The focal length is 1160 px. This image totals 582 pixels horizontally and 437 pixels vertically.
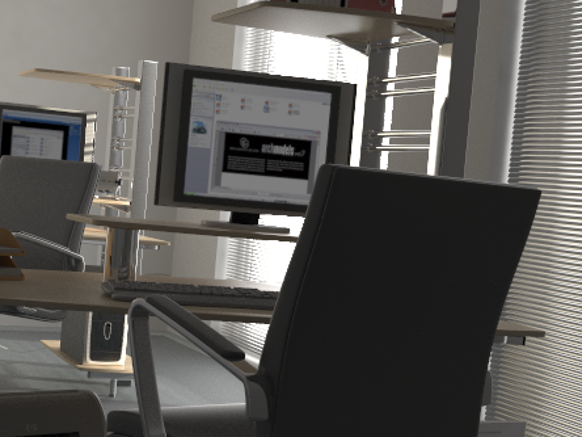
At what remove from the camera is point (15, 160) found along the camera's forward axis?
4592 millimetres

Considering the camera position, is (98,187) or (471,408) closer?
(471,408)

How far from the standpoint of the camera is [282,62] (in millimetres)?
6358

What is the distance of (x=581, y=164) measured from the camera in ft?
13.0

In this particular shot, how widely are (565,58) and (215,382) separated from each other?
2.69 meters

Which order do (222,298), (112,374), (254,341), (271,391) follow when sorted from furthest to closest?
(254,341), (112,374), (222,298), (271,391)

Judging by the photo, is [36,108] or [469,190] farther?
[36,108]

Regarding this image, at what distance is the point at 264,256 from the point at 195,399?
4.84 feet

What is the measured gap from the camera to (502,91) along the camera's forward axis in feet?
14.3

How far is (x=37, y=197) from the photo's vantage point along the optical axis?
4.47m

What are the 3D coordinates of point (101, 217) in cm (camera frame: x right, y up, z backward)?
(-50, 0, -307)

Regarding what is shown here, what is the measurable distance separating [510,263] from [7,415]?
1345 millimetres

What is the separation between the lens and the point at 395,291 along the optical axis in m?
1.96

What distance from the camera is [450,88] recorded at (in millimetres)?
3014

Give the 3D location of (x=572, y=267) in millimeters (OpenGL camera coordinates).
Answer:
(963, -166, -3955)

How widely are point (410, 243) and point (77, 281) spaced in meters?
1.21

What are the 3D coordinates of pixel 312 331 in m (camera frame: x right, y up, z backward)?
(0.04, -0.18, -1.88)

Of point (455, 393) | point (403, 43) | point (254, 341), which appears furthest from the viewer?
point (254, 341)

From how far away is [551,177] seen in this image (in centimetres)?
410

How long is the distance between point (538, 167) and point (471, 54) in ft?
4.12

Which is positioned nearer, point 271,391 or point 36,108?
point 271,391

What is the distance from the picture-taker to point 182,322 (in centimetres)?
202

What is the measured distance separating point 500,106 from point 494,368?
978mm
